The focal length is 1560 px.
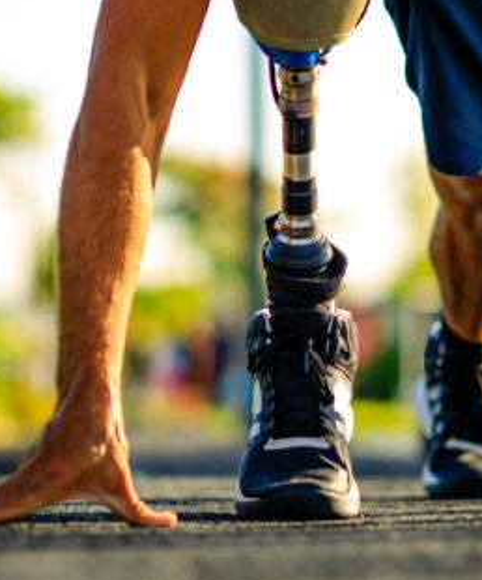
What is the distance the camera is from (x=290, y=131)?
274 cm

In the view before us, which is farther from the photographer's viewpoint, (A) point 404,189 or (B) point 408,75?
(A) point 404,189

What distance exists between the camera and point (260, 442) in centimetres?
248

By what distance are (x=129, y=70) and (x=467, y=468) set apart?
4.08ft

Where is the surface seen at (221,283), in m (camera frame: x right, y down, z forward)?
(-1.00, -0.34, 79.58)

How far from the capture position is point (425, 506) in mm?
2803

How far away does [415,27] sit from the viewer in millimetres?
2947

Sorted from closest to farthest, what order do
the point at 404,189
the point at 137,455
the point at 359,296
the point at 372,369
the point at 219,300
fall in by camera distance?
the point at 137,455, the point at 372,369, the point at 359,296, the point at 404,189, the point at 219,300

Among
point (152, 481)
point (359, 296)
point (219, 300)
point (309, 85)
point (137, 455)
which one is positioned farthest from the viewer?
point (219, 300)

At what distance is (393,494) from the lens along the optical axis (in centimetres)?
333

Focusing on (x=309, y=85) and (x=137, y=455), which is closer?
(x=309, y=85)

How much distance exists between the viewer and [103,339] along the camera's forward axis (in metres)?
2.21

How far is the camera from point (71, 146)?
238cm

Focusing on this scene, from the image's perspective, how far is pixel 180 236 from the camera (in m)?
76.8

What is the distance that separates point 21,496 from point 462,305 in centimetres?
148

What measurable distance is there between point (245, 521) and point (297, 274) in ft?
1.74

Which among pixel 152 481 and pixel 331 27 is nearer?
pixel 331 27

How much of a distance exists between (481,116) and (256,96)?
43.8ft

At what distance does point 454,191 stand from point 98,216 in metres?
1.08

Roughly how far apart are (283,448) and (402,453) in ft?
15.7

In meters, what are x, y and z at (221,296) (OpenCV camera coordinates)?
(-1.00, 0.33, 79.28)

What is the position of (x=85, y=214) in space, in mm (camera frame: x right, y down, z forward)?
(-231, -112, 2302)

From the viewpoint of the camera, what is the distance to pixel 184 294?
6910 cm
